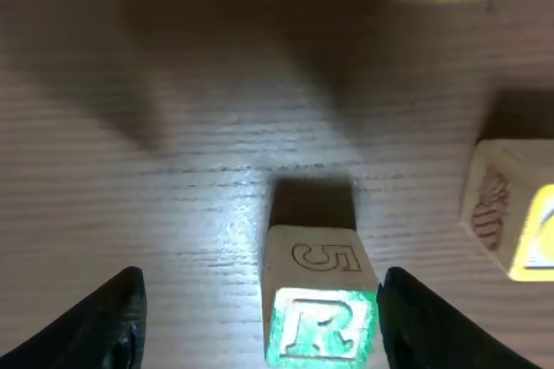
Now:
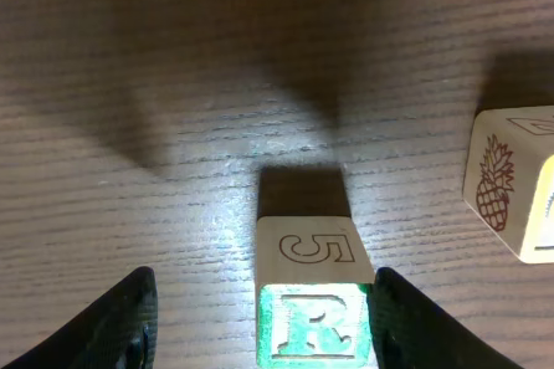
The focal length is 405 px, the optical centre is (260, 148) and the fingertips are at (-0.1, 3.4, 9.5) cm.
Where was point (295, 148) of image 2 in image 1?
[309, 163]
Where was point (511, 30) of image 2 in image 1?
[512, 71]
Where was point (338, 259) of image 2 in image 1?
[346, 268]
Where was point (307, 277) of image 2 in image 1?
[317, 283]
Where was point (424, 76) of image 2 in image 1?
[431, 106]
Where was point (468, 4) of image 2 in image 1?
[476, 45]
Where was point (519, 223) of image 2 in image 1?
[511, 244]
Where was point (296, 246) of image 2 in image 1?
[307, 254]
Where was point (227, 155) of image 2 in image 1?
[248, 166]
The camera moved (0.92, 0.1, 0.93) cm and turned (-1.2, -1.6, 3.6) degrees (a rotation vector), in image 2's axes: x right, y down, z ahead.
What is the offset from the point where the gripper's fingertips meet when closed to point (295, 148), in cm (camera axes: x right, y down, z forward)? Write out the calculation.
Same point in image 1: (309, 163)
Lens distortion: small
With the camera's turn undone = (309, 163) rotated by (1.2, 1.6, -3.6) degrees = (321, 151)
Disparity in x = 321 - 295 = 26 px
Pixels from centre = 321 - 260 = 61 px
Depth = (focal length * move right - pixels from centre * move ahead) / disparity = (405 * 0.92 - 61 * 0.93) / 26 = (372.6 - 56.73) / 26 = 315.87 / 26 = 12.1 cm
Right of the camera = (x - centre x) * depth / focal length = (295 - 260) * 12.1 / 405 = 1.0 cm
Down from the camera = (y - centre y) * depth / focal length = (148 - 148) * 12.1 / 405 = 0.0 cm
From the fingertips = (right, down, depth) - fingertips = (1.0, 0.0, 12.1) - (-0.1, 3.4, 9.5) = (1.1, -3.4, 2.6) cm
Between the fingers? no
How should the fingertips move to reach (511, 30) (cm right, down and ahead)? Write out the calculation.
Same point in image 1: (512, 71)
Lens distortion: small
With the camera's turn undone = (512, 71) rotated by (1.2, 1.6, -3.6) degrees = (523, 44)
Disparity in y = 44 - 30 = 14 px
Pixels from centre = 44 - 148 = -104 px
Depth = (focal length * move down - pixels from centre * move ahead) / disparity = (405 * 0.1 - (-104) * 0.93) / 14 = (40.5 - (-96.72)) / 14 = 137.22 / 14 = 9.8 cm
Right of the camera = (x - centre x) * depth / focal length = (511 - 260) * 9.8 / 405 = 6.1 cm
Down from the camera = (y - centre y) * depth / focal length = (30 - 148) * 9.8 / 405 = -2.9 cm
From the fingertips = (right, down, depth) - fingertips = (6.1, -2.9, 9.8) - (-0.1, 3.4, 9.5) = (6.2, -6.3, 0.3) cm
Between the fingers? no
